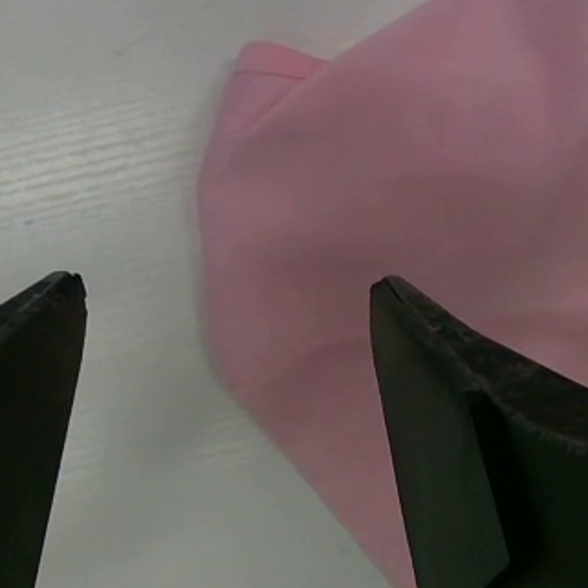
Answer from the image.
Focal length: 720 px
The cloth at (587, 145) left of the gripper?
No
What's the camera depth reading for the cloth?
0.28 m
